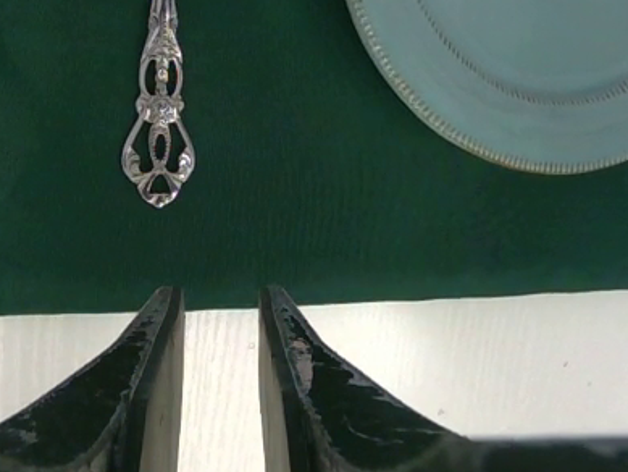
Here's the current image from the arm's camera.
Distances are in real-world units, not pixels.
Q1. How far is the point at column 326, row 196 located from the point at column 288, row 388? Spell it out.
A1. Eighteen centimetres

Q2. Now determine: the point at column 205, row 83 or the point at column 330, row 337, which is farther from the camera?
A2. The point at column 330, row 337

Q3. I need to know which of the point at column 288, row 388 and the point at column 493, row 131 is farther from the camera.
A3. The point at column 493, row 131

